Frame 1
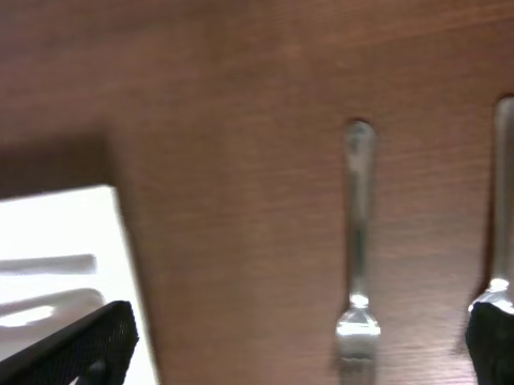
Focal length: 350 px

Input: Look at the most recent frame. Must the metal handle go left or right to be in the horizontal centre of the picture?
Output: left
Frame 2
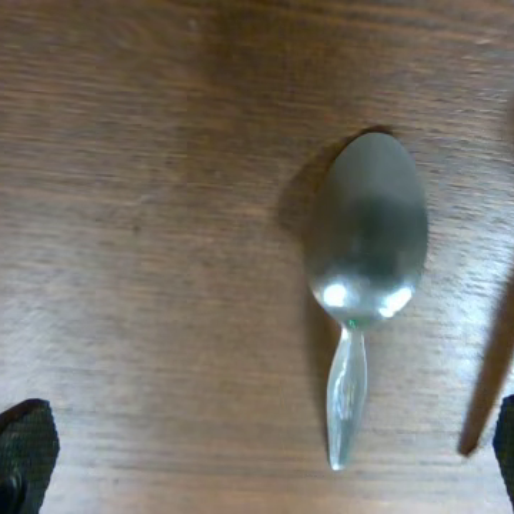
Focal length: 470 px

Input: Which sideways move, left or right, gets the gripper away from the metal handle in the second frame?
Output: left
